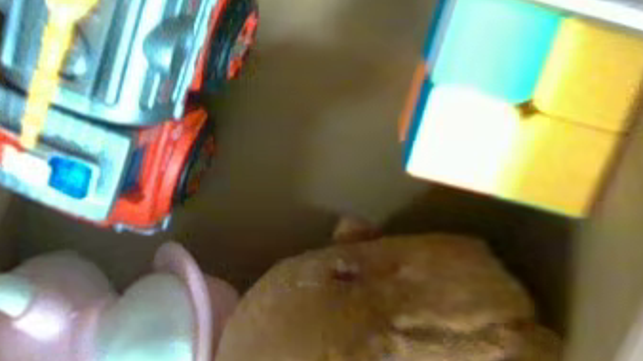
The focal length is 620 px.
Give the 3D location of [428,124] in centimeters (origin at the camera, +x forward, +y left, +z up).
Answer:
(16.2, -2.8, 1.5)

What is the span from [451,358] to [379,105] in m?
0.093

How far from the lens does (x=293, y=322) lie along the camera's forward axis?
16.6 cm

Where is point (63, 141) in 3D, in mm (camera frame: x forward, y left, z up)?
(154, 66, 10)

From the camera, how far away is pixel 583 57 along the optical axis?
154 mm

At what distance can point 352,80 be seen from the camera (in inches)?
8.31

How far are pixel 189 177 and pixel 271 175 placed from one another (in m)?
0.036

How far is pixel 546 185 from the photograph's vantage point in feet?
0.542

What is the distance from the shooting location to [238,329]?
0.176 m

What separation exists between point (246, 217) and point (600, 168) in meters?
0.122

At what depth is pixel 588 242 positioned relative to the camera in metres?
0.166

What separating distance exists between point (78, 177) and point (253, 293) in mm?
60

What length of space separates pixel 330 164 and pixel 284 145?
18 mm

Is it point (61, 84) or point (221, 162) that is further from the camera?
point (221, 162)

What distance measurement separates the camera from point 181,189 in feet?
0.643

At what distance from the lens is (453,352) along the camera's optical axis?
0.153 meters

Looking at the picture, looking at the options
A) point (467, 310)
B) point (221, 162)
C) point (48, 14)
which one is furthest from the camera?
point (221, 162)

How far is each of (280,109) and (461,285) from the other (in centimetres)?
9.0

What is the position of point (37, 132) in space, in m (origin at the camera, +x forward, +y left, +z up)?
(0.143, 0.068, 0.012)

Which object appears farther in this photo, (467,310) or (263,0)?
(263,0)

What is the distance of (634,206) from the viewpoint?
0.485ft

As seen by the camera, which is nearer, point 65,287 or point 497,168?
point 497,168

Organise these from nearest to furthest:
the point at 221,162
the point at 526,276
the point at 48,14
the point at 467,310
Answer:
the point at 48,14
the point at 467,310
the point at 526,276
the point at 221,162
